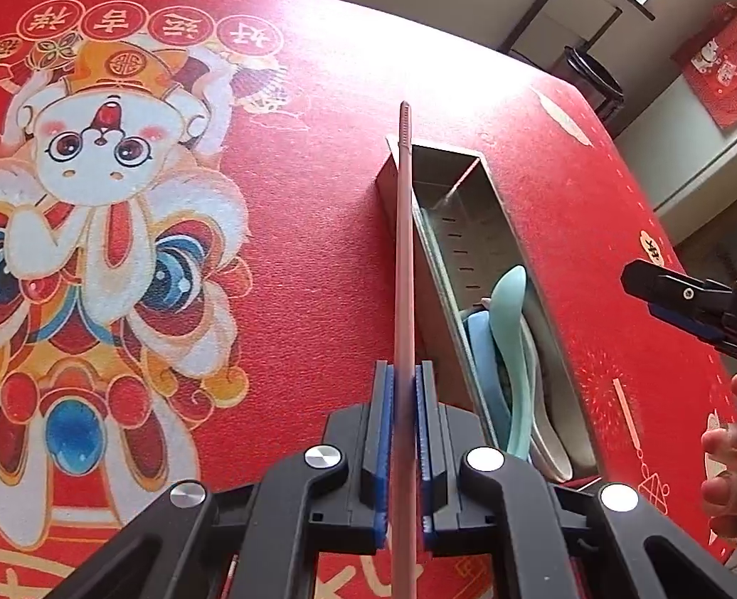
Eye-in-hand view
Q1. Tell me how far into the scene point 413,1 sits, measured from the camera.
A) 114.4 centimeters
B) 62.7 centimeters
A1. A)

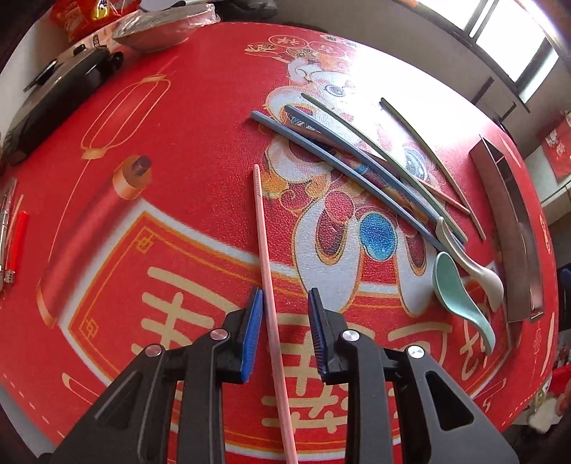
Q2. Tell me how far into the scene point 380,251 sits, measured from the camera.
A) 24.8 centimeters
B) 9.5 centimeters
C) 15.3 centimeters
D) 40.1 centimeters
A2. C)

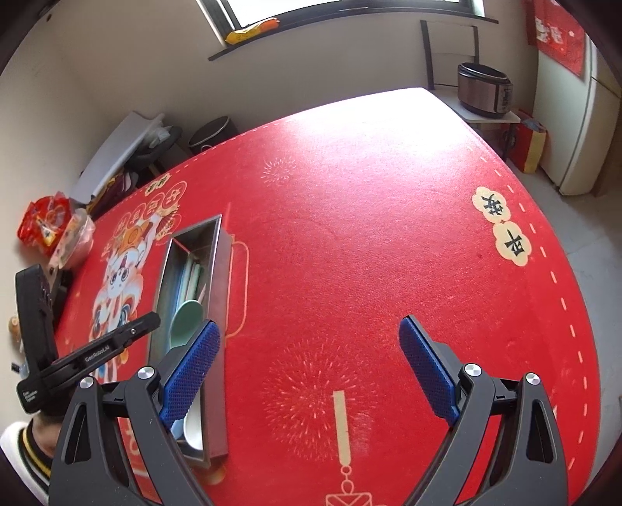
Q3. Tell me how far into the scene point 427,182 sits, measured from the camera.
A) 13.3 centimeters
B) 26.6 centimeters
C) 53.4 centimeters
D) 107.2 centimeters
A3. B)

